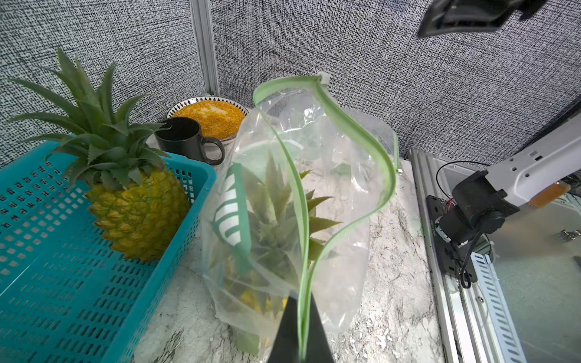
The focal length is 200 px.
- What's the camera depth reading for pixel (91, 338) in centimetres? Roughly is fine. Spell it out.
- Twenty-five centimetres
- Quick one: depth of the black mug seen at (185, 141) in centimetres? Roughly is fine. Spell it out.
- Thirty-seven centimetres
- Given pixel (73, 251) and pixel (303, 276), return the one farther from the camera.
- Pixel (73, 251)
